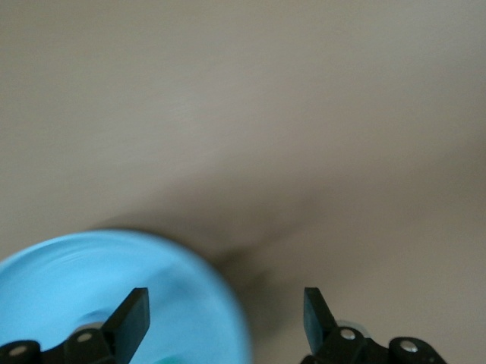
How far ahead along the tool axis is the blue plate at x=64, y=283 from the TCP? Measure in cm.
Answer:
around 4.5 cm
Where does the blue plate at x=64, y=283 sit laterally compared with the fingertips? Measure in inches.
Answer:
4.7 in left
